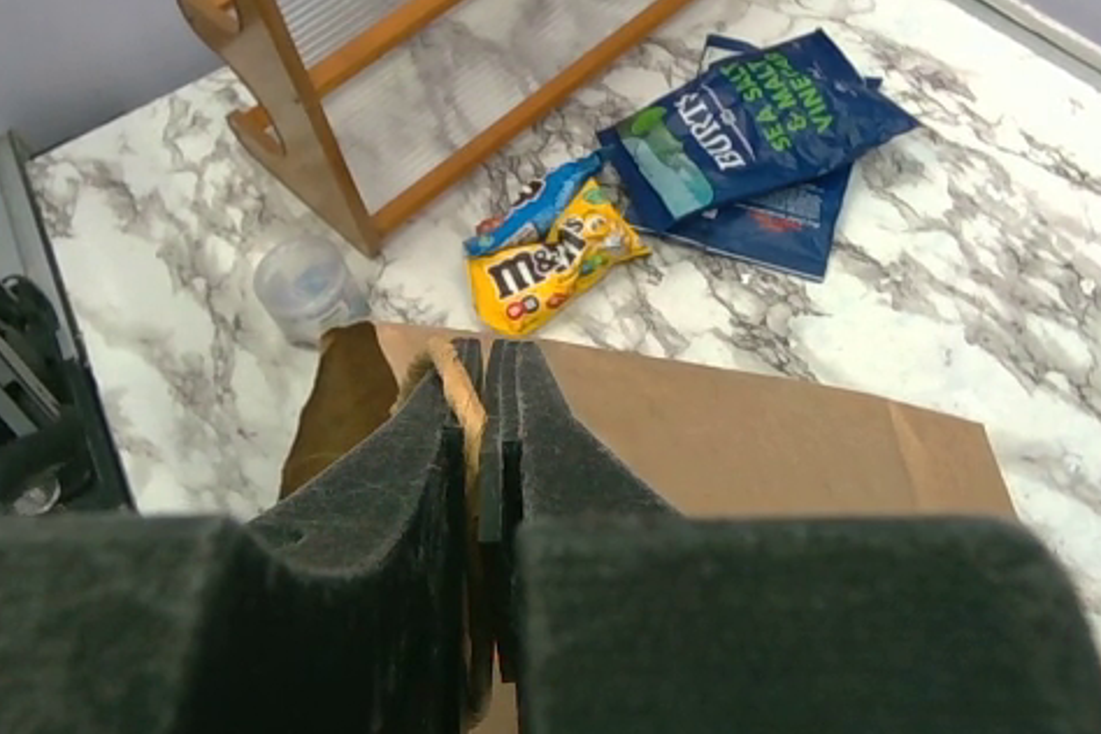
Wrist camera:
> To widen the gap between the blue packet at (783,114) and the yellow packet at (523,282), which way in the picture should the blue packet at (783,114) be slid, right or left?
Right.
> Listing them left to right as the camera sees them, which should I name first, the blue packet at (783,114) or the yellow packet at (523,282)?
The yellow packet.
